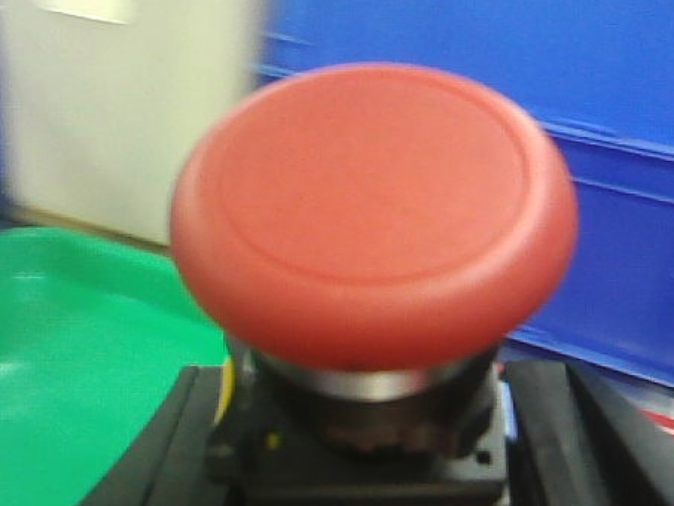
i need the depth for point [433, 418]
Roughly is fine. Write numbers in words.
eighty-five millimetres

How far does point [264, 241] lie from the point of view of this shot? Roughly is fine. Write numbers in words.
seventy-five millimetres

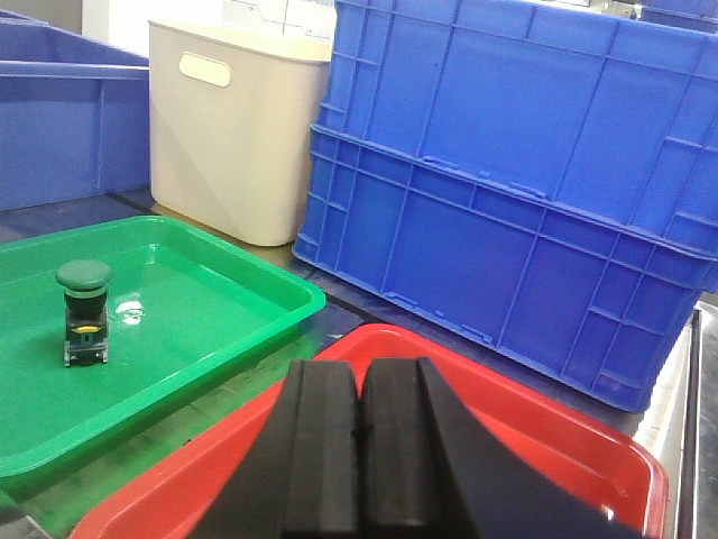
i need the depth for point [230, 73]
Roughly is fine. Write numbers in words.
six hundred nineteen millimetres

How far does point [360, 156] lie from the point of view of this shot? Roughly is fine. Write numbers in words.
five hundred ninety-four millimetres

